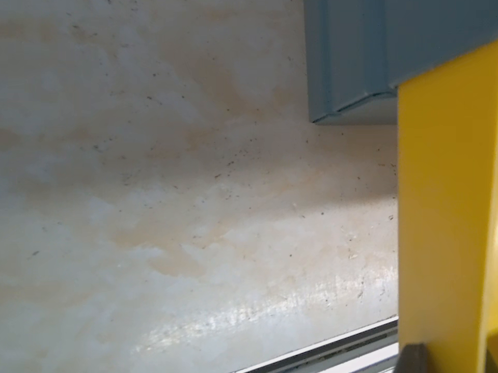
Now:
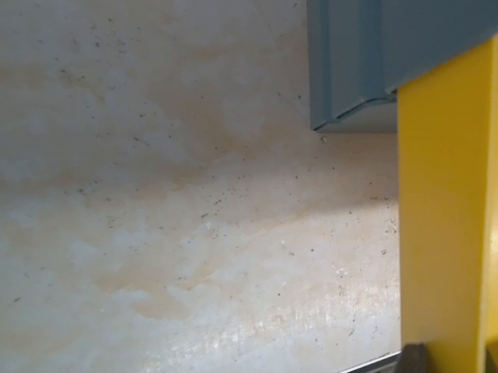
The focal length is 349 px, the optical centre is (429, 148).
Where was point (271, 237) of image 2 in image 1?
[283, 199]
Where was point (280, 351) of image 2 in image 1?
[292, 310]
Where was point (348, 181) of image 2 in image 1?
[357, 146]
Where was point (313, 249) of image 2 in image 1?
[323, 212]
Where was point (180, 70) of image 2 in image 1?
[192, 30]
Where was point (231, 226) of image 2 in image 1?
[243, 187]
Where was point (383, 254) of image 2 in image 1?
[390, 219]
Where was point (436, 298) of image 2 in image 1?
moved
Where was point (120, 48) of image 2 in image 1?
[131, 6]
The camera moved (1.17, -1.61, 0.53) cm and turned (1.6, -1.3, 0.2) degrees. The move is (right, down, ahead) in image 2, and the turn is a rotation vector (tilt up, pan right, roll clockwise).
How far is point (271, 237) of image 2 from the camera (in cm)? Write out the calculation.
Match in image 1: (283, 199)
Lens distortion: small, but non-square pixels can throw off triangulation
Depth by eye ~ 23.3 cm
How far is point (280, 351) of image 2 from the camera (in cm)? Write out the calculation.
Match in image 1: (292, 310)
Lens distortion: small, but non-square pixels can throw off triangulation
Depth by eye ~ 23.5 cm
